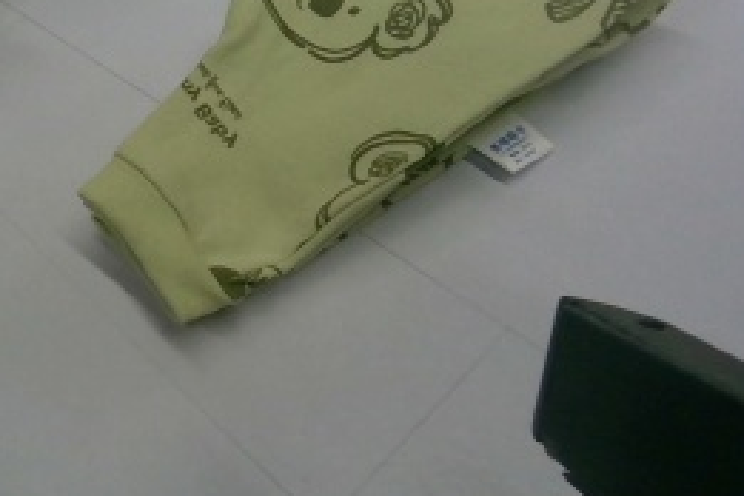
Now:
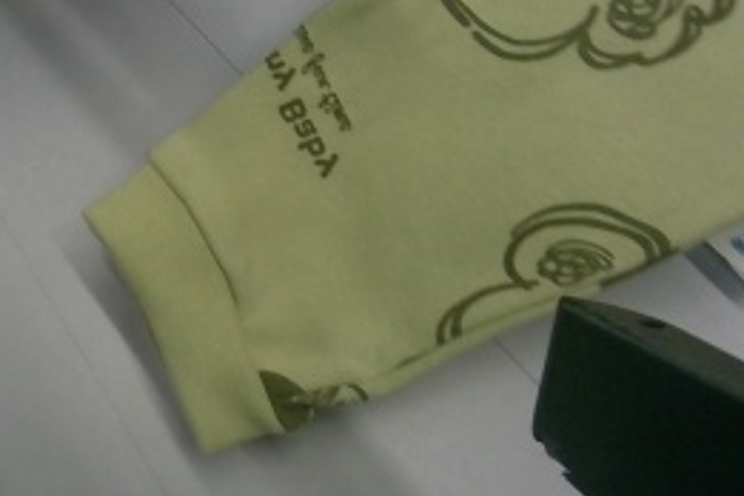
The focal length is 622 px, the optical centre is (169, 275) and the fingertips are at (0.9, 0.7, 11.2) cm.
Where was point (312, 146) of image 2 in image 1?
[219, 130]
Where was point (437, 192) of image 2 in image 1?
[302, 143]
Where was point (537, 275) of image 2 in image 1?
[368, 176]
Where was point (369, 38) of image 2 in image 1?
[243, 63]
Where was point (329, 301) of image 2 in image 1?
[247, 220]
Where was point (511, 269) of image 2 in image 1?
[353, 177]
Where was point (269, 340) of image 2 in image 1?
[212, 248]
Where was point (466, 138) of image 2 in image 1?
[313, 110]
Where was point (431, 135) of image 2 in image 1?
[292, 112]
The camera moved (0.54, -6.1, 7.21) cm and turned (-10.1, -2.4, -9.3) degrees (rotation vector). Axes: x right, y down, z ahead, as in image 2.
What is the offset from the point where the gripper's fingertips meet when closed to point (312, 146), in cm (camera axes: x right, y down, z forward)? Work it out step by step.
In image 1: (219, 130)
Lens distortion: small
Without the rotation = (219, 130) rotated by (10.1, 2.4, 9.3) degrees = (283, 21)
Shift in y = 21 − 146 = -125 px
Pixels from centre = 21 − 275 = -254 px
Depth = (focal length × move down − pixels from centre × move ahead) / shift = (622 × (-6.1) − (-254) × 7.21) / (-125) = (-3794.2 − (-1831.34)) / (-125) = -1962.86 / (-125) = 15.7 cm
Right of the camera = (x − centre x) × depth / focal length = (312 − 169) × 15.7 / 622 = 3.6 cm
Down from the camera = (y − centre y) × depth / focal length = (146 − 275) × 15.7 / 622 = -3.3 cm
Offset = (right, down, depth) − fingertips = (3.6, -3.3, 15.7) − (0.9, 0.7, 11.2) = (2.7, -4.0, 4.5) cm
If I closed now, would that point be between the fingertips? no
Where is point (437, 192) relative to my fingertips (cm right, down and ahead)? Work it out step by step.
In image 1: (302, 143)
Lens distortion: small
Without the rotation = (302, 143) rotated by (10.1, 2.4, 9.3) degrees = (367, 49)
Shift in y = 49 − 192 = -143 px
Pixels from centre = 49 − 275 = -226 px
Depth = (focal length × move down − pixels from centre × move ahead) / shift = (622 × (-6.1) − (-226) × 7.21) / (-143) = (-3794.2 − (-1629.46)) / (-143) = -2164.74 / (-143) = 15.1 cm
Right of the camera = (x − centre x) × depth / focal length = (437 − 169) × 15.1 / 622 = 6.5 cm
Down from the camera = (y − centre y) × depth / focal length = (192 − 275) × 15.1 / 622 = -2.0 cm
Offset = (right, down, depth) − fingertips = (6.5, -2.0, 15.1) − (0.9, 0.7, 11.2) = (5.6, -2.7, 3.9) cm
If I closed now, would that point be between the fingertips? no
